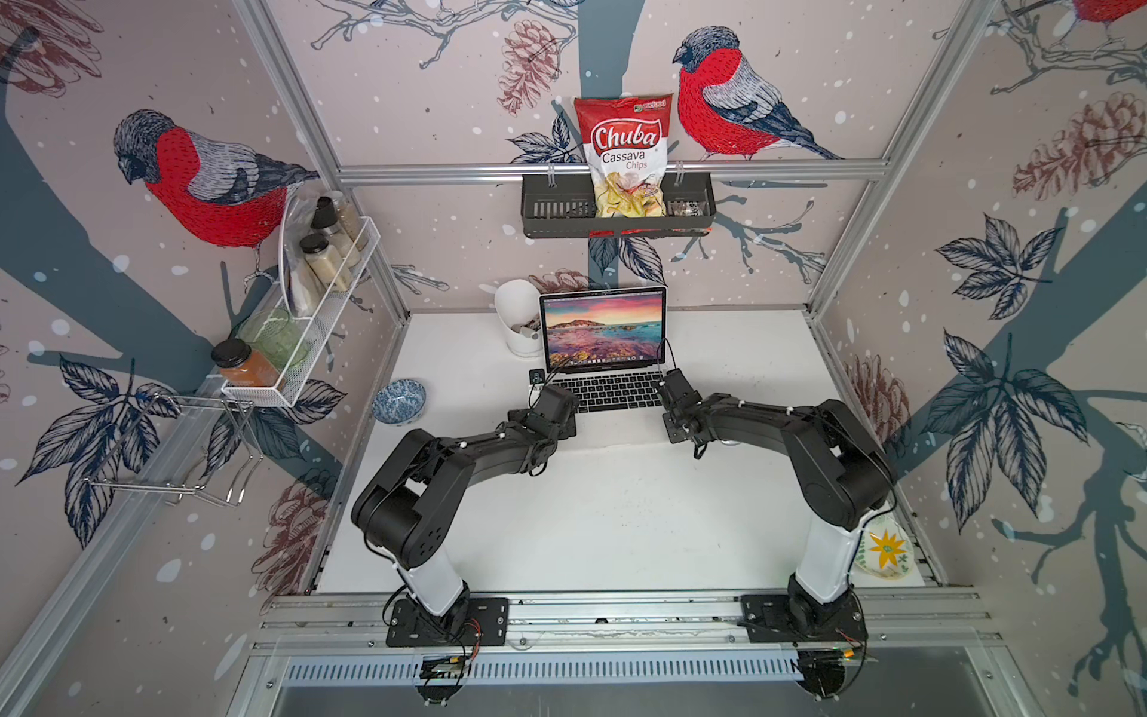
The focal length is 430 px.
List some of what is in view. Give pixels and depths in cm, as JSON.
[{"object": "red cassava chips bag", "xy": [628, 155], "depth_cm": 84.0}, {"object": "white wire spice shelf", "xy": [324, 245], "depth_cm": 76.1}, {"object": "green glass jar", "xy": [285, 343], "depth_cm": 67.8}]
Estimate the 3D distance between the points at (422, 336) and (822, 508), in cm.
102.5
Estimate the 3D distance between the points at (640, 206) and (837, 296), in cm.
67.1
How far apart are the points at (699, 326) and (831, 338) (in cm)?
37.8
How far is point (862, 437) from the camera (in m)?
0.53
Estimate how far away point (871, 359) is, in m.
1.05
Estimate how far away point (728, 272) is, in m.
1.22
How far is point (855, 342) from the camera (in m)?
1.12
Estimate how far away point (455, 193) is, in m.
1.03
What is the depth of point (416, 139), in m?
0.91
